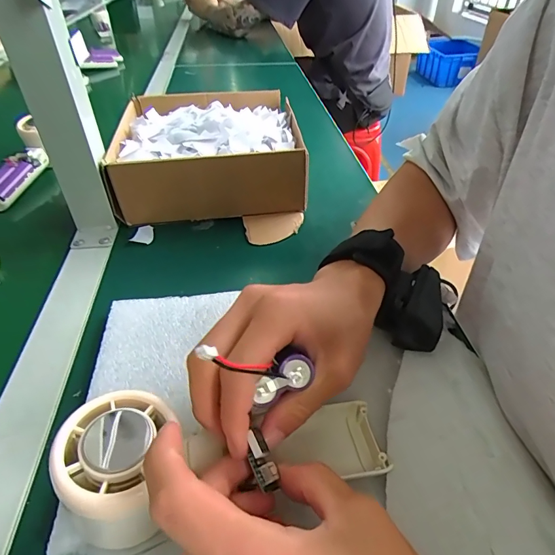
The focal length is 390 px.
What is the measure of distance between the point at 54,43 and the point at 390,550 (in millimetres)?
385

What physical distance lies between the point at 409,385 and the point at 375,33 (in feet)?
4.218

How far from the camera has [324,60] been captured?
4.158ft

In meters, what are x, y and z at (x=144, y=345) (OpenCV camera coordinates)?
(-0.097, 0.049, 0.288)

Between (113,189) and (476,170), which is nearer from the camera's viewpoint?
(476,170)

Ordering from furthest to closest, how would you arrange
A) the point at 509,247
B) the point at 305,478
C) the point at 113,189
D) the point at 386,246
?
the point at 113,189
the point at 386,246
the point at 509,247
the point at 305,478

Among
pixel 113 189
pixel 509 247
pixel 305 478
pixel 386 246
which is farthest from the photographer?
pixel 113 189

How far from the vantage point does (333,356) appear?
0.206 m

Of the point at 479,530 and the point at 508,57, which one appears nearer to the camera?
the point at 479,530

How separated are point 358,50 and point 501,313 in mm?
1215

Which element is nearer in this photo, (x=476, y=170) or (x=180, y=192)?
(x=476, y=170)

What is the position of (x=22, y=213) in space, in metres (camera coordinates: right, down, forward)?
(-0.309, -0.077, 0.478)

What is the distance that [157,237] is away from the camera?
0.406 m

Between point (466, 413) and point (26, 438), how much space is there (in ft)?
0.889

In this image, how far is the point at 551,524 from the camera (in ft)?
0.622

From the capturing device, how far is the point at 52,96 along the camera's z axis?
1.085ft

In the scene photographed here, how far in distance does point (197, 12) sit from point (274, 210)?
1.383 metres

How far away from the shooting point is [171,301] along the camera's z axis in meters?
0.321

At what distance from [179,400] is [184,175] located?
0.224m

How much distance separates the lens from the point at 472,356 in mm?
280

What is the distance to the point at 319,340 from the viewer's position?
0.669 ft

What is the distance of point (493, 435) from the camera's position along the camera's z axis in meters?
0.224

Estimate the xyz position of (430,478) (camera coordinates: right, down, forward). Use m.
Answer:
(0.080, 0.105, 0.206)
